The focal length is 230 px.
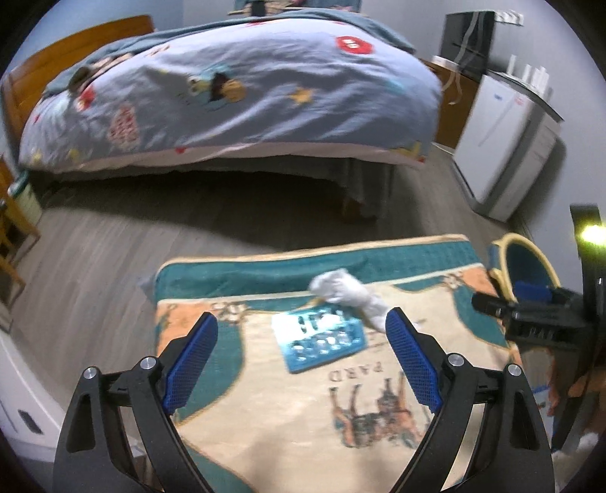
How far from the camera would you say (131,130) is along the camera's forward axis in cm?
47.0

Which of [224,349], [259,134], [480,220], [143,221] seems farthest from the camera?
[480,220]

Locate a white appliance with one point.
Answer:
[504, 144]

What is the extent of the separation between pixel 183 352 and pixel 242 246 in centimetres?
55.0

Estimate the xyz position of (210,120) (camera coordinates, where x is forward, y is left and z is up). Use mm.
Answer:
(450, 211, 289)

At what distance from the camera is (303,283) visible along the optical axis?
0.288 meters

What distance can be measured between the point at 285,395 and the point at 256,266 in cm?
16.2

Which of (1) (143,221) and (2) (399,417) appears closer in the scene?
(2) (399,417)

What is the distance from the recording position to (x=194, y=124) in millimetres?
459

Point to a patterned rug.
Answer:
(265, 418)

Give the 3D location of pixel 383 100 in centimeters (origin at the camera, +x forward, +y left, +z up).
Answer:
(34.5, -14.5, 26.5)

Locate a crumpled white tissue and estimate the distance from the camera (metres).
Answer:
(348, 294), 0.251 metres

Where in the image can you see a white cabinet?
(22, 403)

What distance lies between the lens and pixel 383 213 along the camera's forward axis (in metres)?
0.646

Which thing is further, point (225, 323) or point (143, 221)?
point (143, 221)

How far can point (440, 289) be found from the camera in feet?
0.981

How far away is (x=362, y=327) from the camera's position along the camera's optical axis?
0.849ft

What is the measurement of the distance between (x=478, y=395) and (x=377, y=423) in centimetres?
20.1

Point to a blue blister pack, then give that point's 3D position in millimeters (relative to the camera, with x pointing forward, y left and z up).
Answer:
(322, 340), at (246, -21, -104)

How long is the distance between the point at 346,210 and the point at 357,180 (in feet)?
0.477

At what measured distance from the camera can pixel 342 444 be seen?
0.583 feet

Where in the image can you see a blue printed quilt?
(234,99)

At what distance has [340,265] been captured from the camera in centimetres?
30.6
